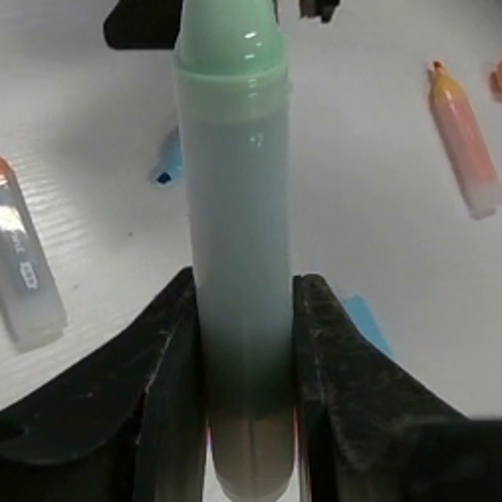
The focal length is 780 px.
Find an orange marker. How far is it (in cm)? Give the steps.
Position in the image: (451, 110)
Edge pixels: (435, 62), (490, 213)
Size in pixels = √((490 − 435)² + (213 − 62)²) = 161 px
Actual size ≈ 10.4 cm
Distance = focal length × actual size ÷ size in pixels = 780 × 10.4 ÷ 161 = 50.4 cm
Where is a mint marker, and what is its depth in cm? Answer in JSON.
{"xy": [231, 46], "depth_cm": 8.8}
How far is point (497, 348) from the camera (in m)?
0.46
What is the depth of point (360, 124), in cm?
46.9
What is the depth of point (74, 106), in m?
0.39
